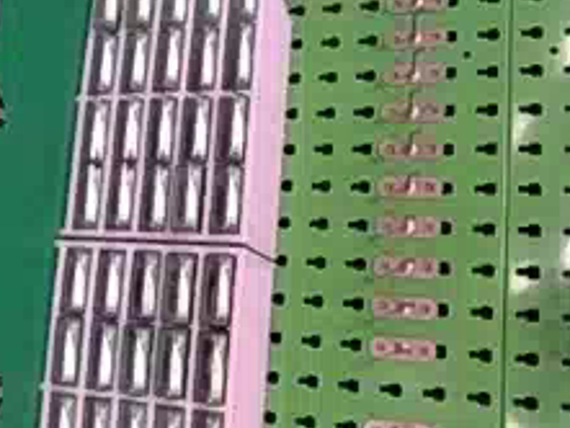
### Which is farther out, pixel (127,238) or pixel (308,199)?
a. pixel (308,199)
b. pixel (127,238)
a

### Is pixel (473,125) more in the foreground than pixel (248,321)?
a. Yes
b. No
b

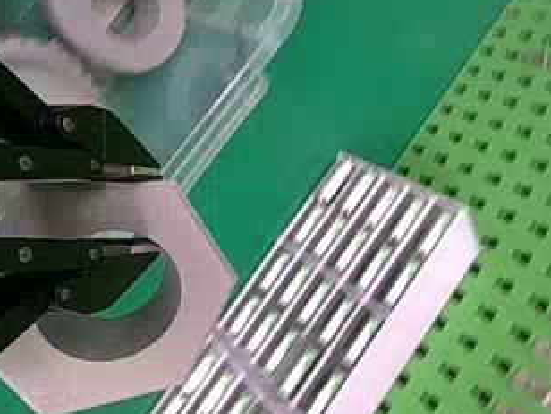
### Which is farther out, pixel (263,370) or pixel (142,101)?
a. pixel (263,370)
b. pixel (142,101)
a

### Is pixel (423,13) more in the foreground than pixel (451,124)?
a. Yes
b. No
a

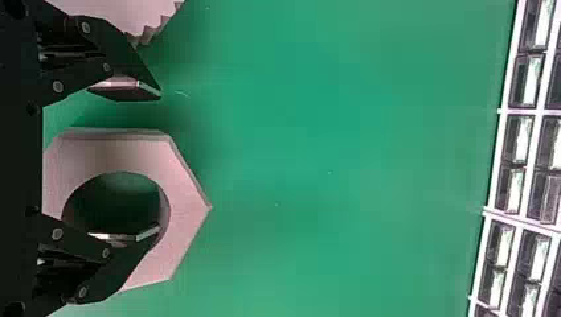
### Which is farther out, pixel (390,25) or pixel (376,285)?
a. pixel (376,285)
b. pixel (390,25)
a

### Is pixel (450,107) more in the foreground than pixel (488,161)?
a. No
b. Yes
b

